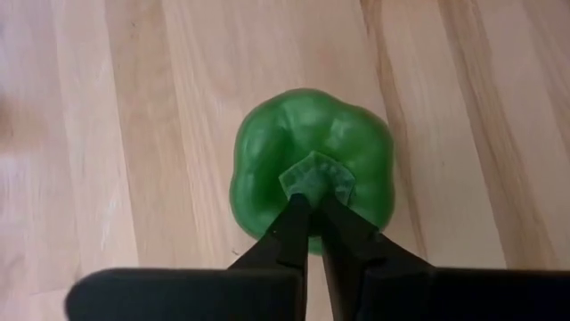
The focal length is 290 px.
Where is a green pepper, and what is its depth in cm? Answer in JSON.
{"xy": [313, 150], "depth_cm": 11.5}
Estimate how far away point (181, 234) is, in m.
0.199
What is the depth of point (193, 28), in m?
0.209
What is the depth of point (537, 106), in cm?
17.1
